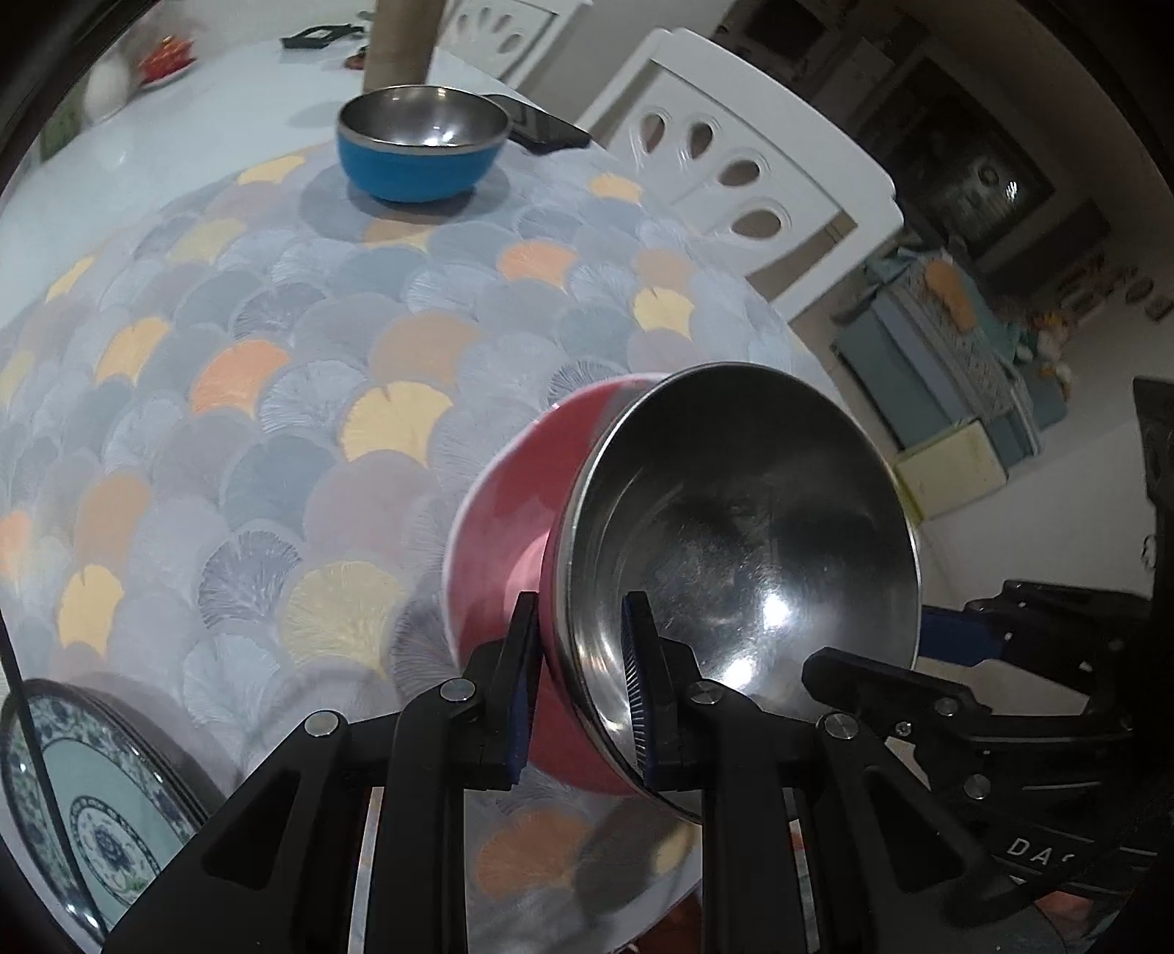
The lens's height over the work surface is 19.0 centimeters.
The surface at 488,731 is 10.8 centimeters above the work surface.
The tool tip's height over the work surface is 6.4 centimeters.
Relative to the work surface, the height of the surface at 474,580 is 5.7 centimeters.
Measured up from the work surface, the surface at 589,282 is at 0.0 centimeters.
